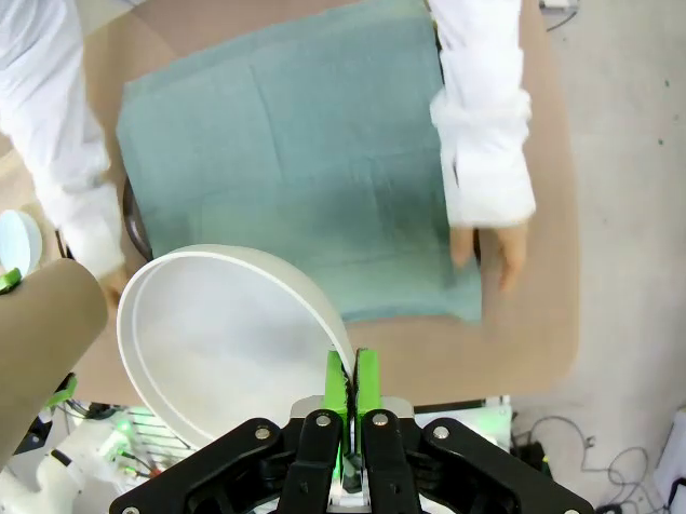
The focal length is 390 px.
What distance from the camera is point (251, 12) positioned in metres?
0.389

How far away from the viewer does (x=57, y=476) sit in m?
0.582

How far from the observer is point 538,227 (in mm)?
396

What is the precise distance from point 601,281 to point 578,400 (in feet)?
1.718

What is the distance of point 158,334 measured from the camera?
0.566 ft

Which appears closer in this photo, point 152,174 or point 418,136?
point 418,136

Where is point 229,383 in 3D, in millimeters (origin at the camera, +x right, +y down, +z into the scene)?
(-58, 65, 188)

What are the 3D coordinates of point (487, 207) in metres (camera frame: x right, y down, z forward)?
(0.128, -0.044, 0.332)

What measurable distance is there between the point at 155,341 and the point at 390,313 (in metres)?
0.314

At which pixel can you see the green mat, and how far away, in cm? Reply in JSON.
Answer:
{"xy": [288, 148], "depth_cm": 41.8}

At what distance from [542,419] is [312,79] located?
1.601 m

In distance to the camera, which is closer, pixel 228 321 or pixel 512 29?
pixel 228 321

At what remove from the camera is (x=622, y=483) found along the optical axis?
1426 mm

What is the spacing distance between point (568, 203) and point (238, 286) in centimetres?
37.3

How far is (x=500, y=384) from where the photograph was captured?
1.471ft

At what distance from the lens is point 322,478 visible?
3.10 inches

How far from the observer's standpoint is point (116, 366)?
561 millimetres

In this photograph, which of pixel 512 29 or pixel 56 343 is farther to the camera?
pixel 512 29
